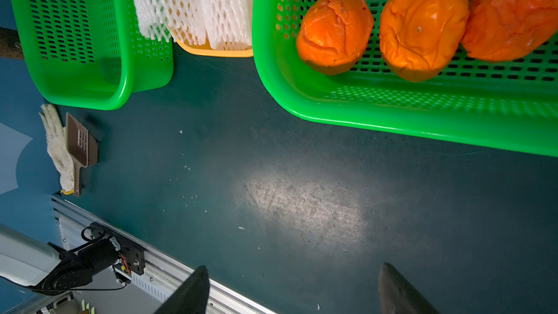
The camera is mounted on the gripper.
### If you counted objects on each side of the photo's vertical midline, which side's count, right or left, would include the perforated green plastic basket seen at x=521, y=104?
Right

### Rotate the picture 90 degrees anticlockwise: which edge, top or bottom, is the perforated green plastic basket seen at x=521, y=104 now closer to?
Top

